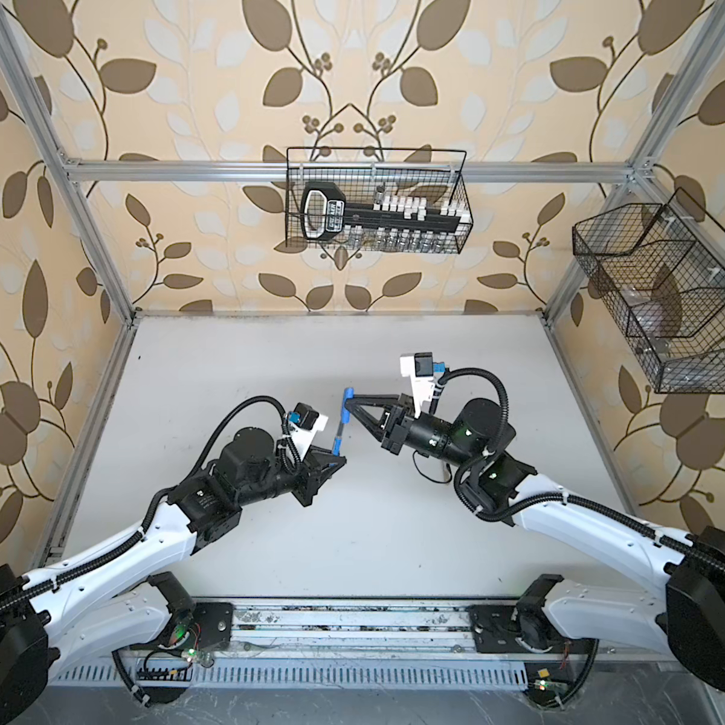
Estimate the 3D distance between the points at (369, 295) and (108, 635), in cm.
94.2
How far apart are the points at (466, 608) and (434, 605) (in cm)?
5.8
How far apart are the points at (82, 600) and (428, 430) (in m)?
0.463
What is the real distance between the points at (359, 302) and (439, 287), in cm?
21.8
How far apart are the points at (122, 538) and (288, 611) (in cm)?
40.3
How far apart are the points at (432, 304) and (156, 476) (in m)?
0.881
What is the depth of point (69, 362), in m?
1.003
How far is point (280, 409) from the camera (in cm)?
67.3
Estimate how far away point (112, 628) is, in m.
0.550
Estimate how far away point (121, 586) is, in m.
0.490
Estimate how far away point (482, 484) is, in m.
0.599
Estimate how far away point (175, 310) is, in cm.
126.2
